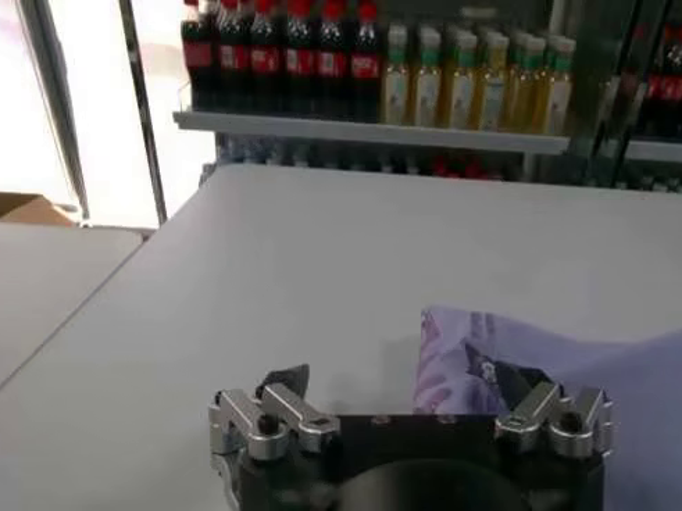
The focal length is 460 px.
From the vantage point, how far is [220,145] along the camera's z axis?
54.14 inches

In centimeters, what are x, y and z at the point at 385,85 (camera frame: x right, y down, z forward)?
(9.8, -36.7, 99.0)

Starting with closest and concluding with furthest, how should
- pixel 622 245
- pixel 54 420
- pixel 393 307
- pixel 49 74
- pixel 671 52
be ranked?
1. pixel 54 420
2. pixel 393 307
3. pixel 622 245
4. pixel 671 52
5. pixel 49 74

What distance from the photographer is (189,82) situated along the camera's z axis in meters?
1.037

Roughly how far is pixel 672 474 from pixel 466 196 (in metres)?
0.335

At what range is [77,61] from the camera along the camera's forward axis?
1634 millimetres

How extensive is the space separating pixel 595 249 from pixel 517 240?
7.0cm

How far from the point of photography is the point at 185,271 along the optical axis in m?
0.342

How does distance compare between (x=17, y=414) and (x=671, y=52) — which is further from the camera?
(x=671, y=52)

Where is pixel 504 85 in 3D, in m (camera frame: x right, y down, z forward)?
(0.358, -0.370, 0.976)

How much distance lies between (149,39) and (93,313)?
1498mm

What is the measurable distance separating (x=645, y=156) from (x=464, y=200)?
0.798 m

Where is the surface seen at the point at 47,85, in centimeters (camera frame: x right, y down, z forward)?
(-100.9, -58.7, 166.5)

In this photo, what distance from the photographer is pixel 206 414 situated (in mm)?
227

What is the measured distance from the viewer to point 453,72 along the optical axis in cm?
97.1

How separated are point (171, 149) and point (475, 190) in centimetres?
140.5

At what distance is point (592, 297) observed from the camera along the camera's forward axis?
0.326 meters

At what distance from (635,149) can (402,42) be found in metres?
0.580

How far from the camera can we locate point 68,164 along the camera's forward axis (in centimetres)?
179.4

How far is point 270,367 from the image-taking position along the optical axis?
0.257 meters

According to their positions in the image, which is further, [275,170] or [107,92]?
[107,92]

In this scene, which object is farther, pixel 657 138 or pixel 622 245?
pixel 657 138

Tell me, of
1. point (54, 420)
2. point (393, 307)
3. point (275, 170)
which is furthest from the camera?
point (275, 170)
